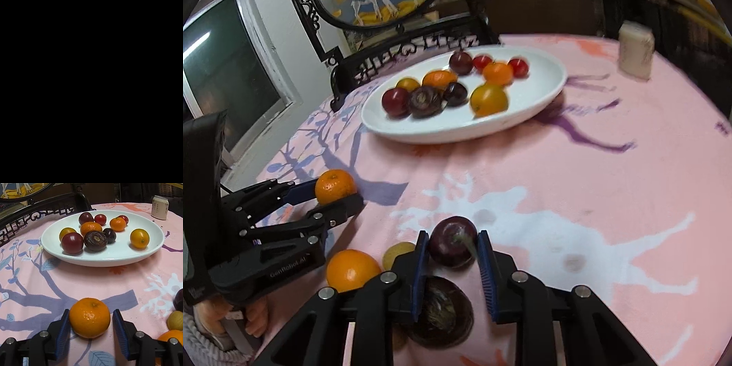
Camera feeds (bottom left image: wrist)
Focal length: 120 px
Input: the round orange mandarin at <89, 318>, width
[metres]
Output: 0.039m
